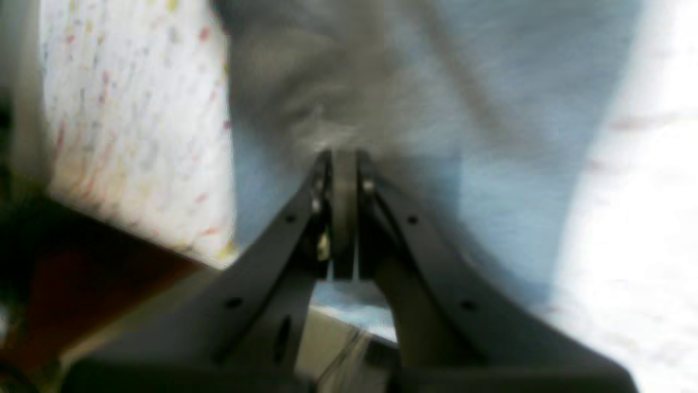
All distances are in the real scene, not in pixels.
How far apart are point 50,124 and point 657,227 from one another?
1.776 ft

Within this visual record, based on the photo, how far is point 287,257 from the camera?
2.76 inches

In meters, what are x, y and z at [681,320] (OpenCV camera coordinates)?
(0.191, 0.071, 0.168)

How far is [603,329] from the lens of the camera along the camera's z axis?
0.182m

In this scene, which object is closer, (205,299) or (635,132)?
(205,299)

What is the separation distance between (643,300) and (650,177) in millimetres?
74

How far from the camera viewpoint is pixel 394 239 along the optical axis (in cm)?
8.1

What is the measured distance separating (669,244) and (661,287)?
2.7 cm

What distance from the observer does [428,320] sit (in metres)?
0.064

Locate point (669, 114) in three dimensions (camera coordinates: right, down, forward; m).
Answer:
(0.155, -0.040, 0.141)

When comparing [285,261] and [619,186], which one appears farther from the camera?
[619,186]

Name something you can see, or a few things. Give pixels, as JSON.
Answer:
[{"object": "grey fabric", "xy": [382, 81]}]

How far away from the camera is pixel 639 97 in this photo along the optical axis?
143 mm

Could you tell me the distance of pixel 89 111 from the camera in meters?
0.304

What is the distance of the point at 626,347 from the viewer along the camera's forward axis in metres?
0.182

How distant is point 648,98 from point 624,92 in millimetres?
10

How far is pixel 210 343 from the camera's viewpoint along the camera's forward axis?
50mm

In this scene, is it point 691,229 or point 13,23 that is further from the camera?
point 13,23
